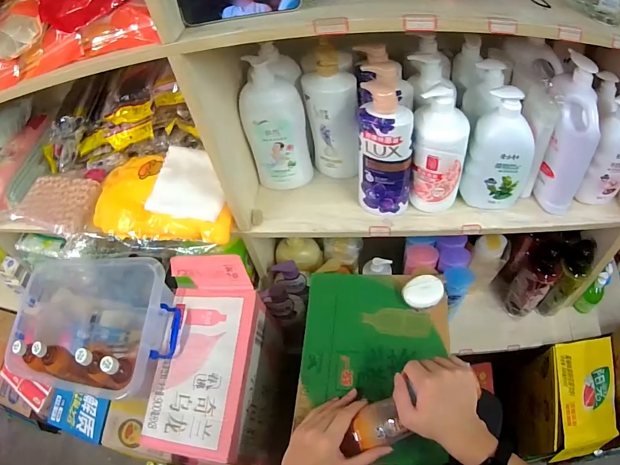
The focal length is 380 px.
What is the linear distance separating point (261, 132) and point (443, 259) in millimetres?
476

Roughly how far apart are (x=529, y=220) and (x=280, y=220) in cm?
48.6

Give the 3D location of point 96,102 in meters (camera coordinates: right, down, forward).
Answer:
(-0.479, -0.295, 0.734)

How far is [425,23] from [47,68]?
52.0 cm

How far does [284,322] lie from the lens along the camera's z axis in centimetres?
80.6

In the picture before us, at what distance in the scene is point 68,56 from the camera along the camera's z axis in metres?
0.413

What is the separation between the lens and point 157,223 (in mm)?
660

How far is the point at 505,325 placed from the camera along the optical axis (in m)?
0.930

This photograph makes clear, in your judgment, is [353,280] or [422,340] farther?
[353,280]

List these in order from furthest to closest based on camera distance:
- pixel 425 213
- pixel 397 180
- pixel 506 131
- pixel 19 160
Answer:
pixel 19 160
pixel 425 213
pixel 397 180
pixel 506 131

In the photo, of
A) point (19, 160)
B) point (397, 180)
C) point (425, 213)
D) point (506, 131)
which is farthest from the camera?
point (19, 160)

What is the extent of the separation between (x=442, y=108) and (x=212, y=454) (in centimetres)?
62.7

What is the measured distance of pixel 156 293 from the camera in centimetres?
65.7

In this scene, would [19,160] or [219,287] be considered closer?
[219,287]

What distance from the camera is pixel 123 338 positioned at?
34.02 inches

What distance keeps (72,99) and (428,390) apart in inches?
36.72

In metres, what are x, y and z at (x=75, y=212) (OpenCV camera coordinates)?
(-0.507, -0.039, 0.719)

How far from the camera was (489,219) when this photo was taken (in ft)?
2.141

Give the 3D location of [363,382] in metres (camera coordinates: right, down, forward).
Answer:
(0.083, 0.217, 0.521)

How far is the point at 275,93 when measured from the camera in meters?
0.585

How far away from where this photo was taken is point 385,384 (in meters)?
0.517

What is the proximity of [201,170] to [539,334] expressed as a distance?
0.962 meters
